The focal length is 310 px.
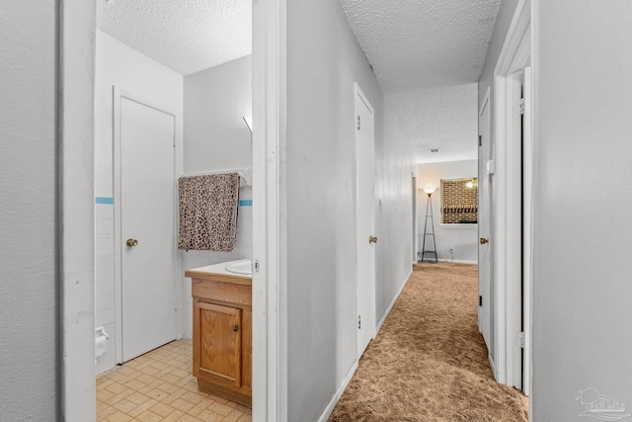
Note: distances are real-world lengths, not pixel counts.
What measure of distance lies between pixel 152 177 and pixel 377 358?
240 centimetres

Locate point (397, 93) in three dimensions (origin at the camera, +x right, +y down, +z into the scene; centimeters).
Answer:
(91, -131, 341)

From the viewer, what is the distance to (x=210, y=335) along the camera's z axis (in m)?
1.87

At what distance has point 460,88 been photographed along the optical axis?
326 centimetres

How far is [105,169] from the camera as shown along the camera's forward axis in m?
2.28

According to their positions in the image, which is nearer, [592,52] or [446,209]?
[592,52]

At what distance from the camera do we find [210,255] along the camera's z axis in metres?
2.70

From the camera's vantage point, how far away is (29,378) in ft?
1.60

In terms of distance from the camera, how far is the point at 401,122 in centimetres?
438

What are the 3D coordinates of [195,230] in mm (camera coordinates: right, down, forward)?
(-1045, 171, 2648)

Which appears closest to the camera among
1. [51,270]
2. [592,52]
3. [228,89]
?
[51,270]

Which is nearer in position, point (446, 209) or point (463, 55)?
point (463, 55)

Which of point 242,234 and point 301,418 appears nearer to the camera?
point 301,418

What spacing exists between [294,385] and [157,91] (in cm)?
260

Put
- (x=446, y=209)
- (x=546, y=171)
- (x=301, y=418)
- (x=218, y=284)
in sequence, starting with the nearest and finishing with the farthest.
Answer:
1. (x=546, y=171)
2. (x=301, y=418)
3. (x=218, y=284)
4. (x=446, y=209)

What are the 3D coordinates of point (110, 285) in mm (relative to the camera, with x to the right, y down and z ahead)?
(-1538, 553, 2291)

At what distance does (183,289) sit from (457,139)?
4.89 metres

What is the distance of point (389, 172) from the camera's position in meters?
3.72

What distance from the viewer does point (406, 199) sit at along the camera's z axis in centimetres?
538

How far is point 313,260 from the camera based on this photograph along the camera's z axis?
60.9 inches

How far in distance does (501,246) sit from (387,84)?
1981mm

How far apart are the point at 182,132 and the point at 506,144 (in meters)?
2.68

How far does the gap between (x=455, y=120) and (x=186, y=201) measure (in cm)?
365
